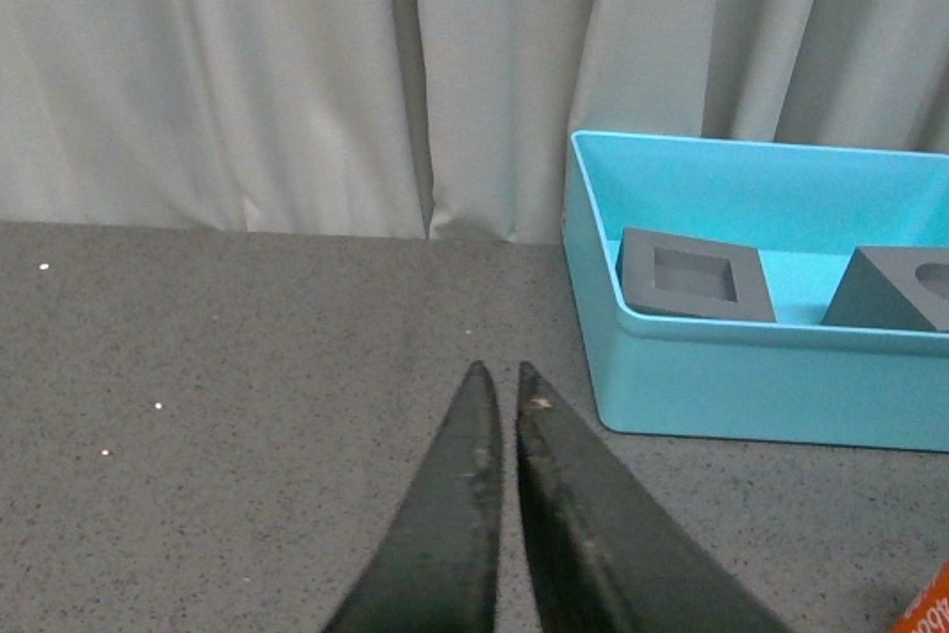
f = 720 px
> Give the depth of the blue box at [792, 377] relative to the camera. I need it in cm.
Estimated at 40.6 centimeters.
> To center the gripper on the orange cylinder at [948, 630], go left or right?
Right, that's it.
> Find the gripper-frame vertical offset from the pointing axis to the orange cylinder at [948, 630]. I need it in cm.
It's 21.7 centimeters down.
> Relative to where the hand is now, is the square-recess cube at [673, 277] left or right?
The answer is right.
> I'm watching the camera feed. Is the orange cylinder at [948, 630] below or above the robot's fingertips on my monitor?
The orange cylinder at [948, 630] appears below the robot's fingertips in the frame.
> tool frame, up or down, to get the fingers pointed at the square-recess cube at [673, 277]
It's down.
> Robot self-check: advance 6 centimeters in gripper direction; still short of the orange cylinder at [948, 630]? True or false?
true
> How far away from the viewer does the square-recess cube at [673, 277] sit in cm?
Its depth is about 46.6 centimeters.
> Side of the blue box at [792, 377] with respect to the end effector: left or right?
Should be right.
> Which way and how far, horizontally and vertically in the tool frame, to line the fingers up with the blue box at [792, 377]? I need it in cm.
Go 20.1 centimeters right and 19.8 centimeters down.
